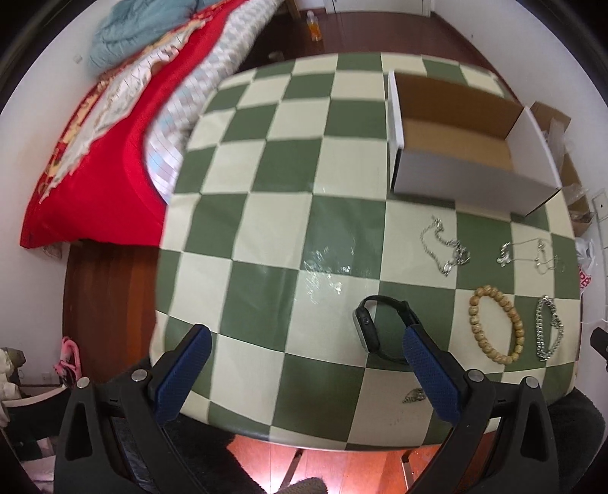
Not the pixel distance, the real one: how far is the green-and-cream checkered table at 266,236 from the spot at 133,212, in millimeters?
approximately 375 mm
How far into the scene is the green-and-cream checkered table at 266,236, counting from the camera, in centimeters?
approximately 23.2 cm
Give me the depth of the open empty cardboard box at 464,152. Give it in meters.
approximately 0.204 m
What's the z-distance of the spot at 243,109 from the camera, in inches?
approximately 11.6 in
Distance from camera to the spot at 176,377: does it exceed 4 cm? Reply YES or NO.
YES
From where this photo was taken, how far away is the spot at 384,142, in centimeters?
approximately 22.9 cm
